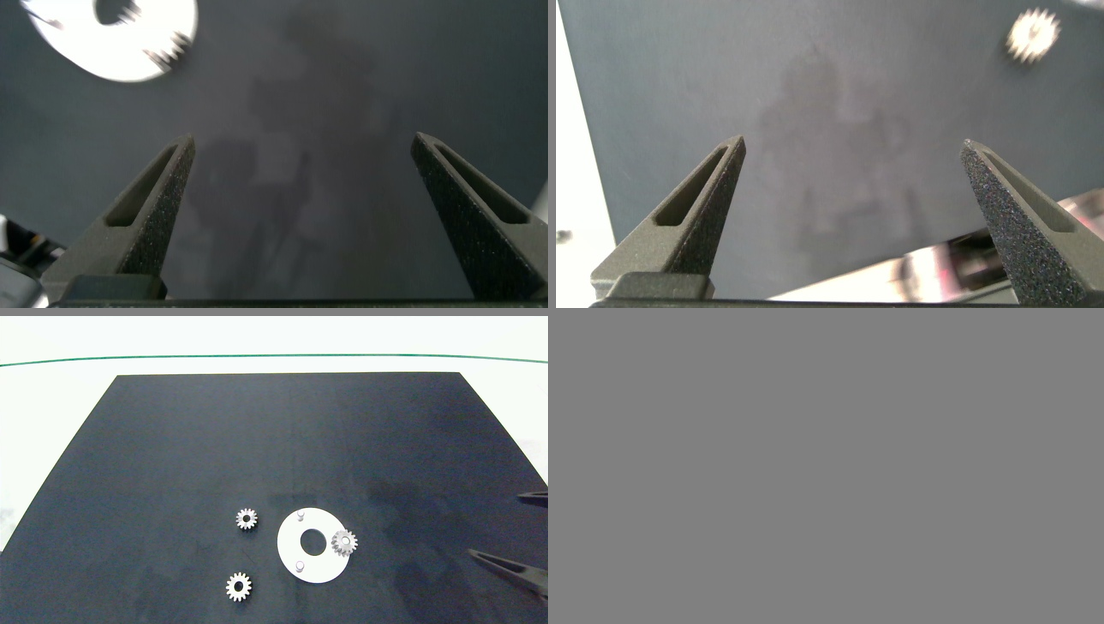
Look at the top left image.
Q1. Under 100 millimeters from the camera, the white disc near (112, 39)?
A1. No

Q2. Under 400 millimeters from the camera, the surface at (376, 276)?
A2. Yes

Q3. Under 530 millimeters from the camera, the surface at (358, 162)?
A3. Yes

